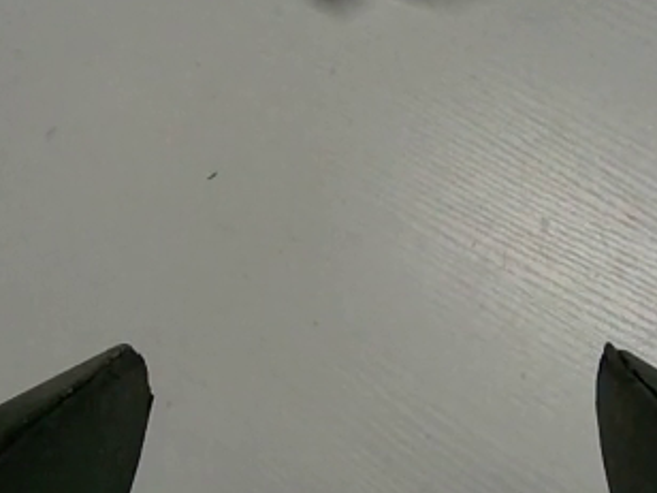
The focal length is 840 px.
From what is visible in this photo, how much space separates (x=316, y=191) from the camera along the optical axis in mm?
360

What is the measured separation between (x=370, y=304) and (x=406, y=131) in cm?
7.5

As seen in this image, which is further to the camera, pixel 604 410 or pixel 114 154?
pixel 114 154

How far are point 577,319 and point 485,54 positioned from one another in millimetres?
119

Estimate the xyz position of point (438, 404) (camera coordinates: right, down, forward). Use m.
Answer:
(0.043, 0.062, 0.323)

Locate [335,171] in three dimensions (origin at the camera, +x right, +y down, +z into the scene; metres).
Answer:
(0.004, -0.032, 0.359)

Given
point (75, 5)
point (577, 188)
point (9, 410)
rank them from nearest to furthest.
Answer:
point (9, 410)
point (577, 188)
point (75, 5)

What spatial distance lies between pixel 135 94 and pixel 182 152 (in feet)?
0.131

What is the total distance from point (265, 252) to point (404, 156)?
72 millimetres

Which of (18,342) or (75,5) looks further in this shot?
(75,5)

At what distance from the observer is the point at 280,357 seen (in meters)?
0.347

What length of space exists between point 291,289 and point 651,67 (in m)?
0.173

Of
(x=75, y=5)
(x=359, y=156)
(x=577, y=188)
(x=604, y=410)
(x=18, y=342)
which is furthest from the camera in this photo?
(x=75, y=5)

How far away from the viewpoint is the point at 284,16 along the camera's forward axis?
0.385 meters

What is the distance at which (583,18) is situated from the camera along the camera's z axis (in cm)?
34.1

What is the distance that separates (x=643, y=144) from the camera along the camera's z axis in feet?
1.055

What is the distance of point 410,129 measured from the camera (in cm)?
35.3

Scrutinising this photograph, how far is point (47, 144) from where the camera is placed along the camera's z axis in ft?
1.338

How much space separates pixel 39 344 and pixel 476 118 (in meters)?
0.217

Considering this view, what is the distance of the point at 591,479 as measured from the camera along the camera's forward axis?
11.76 inches

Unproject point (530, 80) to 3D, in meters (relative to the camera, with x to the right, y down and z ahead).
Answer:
(0.084, -0.069, 0.342)

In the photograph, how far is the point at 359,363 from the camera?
336mm

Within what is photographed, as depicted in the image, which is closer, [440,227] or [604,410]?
[604,410]
